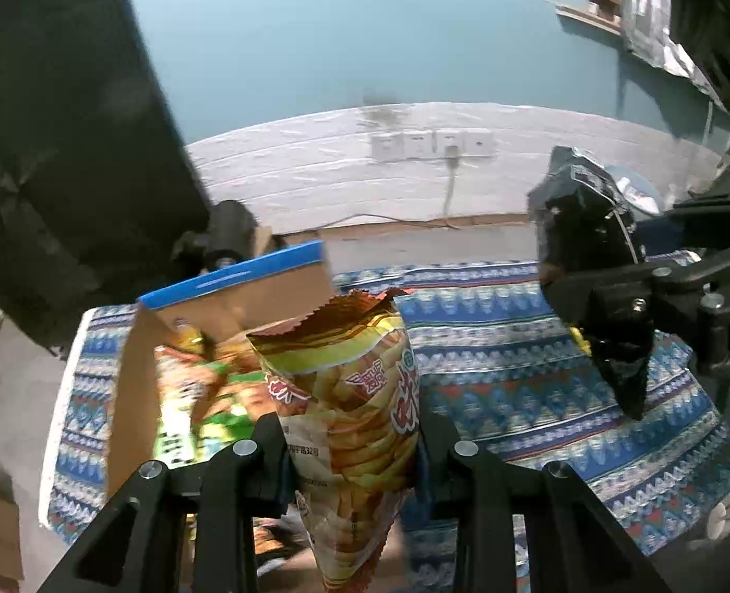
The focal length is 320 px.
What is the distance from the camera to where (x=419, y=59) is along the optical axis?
1.958 feet

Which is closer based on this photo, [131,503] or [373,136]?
[131,503]

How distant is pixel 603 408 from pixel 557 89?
80.7 cm

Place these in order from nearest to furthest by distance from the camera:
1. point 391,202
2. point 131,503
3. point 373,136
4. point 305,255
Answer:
point 131,503 → point 305,255 → point 373,136 → point 391,202

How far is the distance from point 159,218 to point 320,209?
1.551 feet

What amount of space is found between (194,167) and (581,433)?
1021 millimetres

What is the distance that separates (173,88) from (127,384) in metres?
0.75

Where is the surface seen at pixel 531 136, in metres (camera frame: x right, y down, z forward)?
(0.477, -0.456, 0.743)

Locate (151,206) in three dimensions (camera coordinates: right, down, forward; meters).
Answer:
(-0.493, -0.212, 0.602)

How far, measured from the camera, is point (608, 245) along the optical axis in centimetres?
8.3

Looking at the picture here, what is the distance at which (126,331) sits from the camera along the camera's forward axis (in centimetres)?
38.5

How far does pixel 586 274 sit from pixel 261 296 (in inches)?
12.25

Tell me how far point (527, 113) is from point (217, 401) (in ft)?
3.06

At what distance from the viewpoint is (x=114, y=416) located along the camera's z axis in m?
0.20

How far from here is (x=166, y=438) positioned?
211 millimetres

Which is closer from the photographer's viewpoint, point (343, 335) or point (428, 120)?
point (343, 335)

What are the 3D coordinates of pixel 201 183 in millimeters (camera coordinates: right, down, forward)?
(-474, -334, 807)

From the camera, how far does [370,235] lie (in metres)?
1.00

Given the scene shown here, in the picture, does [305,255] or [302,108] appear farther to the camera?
[302,108]

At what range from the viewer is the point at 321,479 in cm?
7.1

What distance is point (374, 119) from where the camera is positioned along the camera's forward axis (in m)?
0.72

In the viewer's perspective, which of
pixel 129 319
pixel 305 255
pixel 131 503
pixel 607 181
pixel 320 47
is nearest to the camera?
pixel 131 503

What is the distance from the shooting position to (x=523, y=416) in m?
0.28
